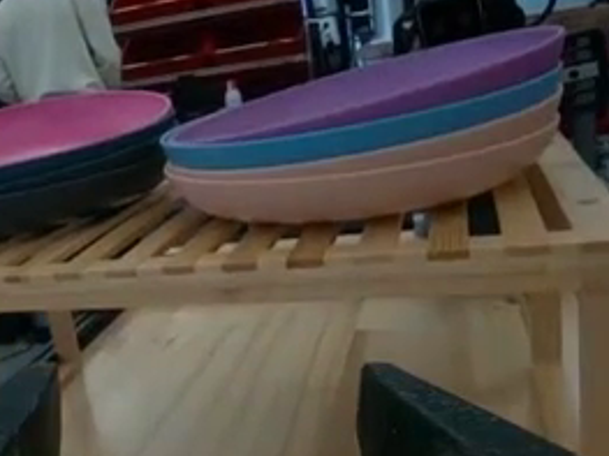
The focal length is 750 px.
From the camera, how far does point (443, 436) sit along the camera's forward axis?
0.085 metres

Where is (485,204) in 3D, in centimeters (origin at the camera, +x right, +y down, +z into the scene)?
(7.8, -1.0, 35.7)

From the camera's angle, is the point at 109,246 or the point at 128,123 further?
the point at 128,123

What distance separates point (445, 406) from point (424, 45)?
0.531 metres

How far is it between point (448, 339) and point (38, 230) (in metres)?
0.354

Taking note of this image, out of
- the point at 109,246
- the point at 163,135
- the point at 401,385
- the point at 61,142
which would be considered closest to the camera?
the point at 401,385

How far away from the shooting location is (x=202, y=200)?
0.373 m

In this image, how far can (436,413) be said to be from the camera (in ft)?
0.299

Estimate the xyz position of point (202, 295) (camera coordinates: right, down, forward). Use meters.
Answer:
(-0.045, 0.029, 0.325)

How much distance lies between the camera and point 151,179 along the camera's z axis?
1.449 ft

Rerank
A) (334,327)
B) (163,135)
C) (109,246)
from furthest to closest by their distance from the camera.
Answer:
1. (334,327)
2. (163,135)
3. (109,246)

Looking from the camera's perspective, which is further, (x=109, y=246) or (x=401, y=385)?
(x=109, y=246)

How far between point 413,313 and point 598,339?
0.391 metres

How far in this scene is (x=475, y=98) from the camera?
328 millimetres

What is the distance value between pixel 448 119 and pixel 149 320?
1.626ft

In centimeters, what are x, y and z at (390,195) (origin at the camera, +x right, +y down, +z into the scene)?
(3.4, -1.3, 33.3)

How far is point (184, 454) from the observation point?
493 mm

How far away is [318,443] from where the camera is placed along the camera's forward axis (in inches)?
19.43

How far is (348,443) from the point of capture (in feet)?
1.611

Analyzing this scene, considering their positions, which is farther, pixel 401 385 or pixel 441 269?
pixel 441 269

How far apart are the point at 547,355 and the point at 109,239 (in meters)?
0.342

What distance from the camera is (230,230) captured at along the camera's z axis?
0.372 meters
